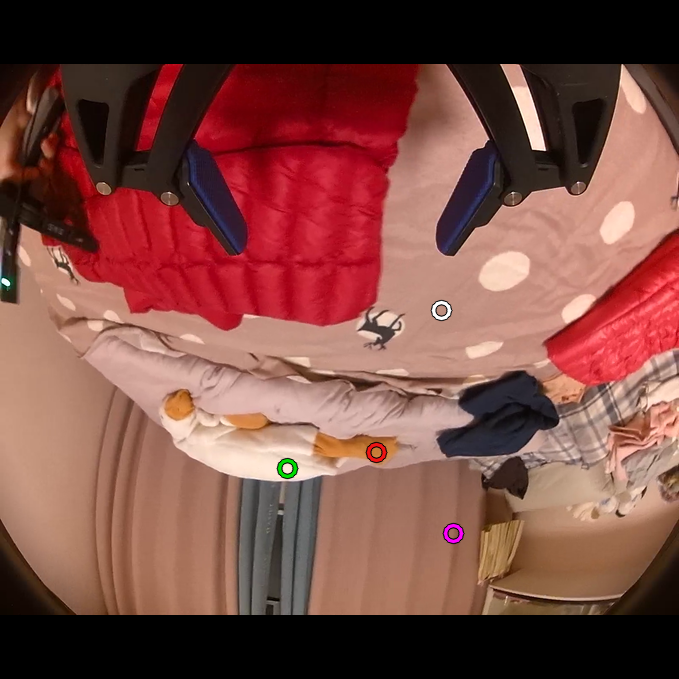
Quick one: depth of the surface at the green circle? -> 63.4 centimetres
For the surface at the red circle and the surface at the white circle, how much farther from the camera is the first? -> 40.5 centimetres
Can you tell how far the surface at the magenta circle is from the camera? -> 102.9 centimetres
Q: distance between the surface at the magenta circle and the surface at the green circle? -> 119.6 centimetres
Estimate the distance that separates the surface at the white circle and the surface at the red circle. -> 58.3 centimetres
